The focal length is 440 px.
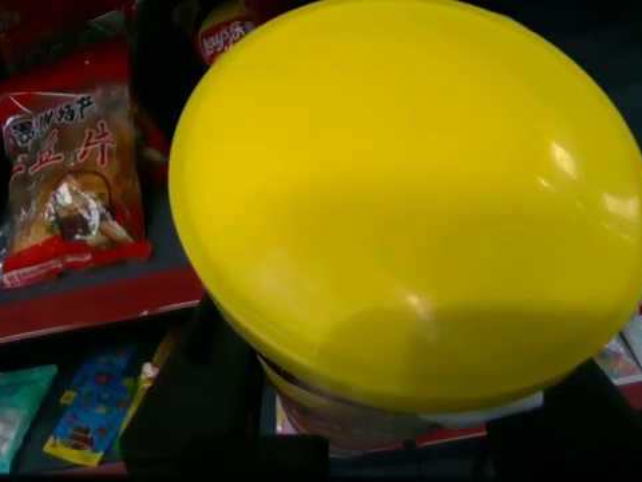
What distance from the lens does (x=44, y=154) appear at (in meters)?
0.448

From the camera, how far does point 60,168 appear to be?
43.4cm

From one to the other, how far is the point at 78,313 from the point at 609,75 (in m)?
0.605

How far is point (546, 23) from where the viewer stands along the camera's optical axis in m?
0.544

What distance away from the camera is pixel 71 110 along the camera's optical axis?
0.462 meters

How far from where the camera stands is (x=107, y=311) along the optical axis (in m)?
0.411

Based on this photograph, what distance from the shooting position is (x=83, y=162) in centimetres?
43.3

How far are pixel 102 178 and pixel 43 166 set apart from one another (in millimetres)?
69

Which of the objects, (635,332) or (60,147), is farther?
(635,332)

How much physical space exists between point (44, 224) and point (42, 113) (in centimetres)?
13.3

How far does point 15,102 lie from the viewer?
0.478 metres

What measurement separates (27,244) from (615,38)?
69.0 centimetres

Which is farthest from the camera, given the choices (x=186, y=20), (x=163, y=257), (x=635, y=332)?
(x=635, y=332)

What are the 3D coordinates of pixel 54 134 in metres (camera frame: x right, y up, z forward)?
(-0.274, 0.110, 0.456)

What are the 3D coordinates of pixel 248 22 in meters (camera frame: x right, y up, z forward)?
(-0.077, 0.236, 0.473)

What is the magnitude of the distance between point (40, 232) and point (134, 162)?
0.371ft

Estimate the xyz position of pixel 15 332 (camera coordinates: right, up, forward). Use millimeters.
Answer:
(-302, -91, 435)

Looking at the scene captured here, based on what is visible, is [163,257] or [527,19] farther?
[527,19]

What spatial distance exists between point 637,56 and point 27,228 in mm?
676

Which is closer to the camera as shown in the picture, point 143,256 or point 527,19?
point 143,256

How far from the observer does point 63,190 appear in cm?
42.6

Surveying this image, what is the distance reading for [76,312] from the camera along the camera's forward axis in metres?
0.419

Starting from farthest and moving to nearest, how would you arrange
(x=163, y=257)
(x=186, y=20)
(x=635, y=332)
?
(x=635, y=332) → (x=186, y=20) → (x=163, y=257)
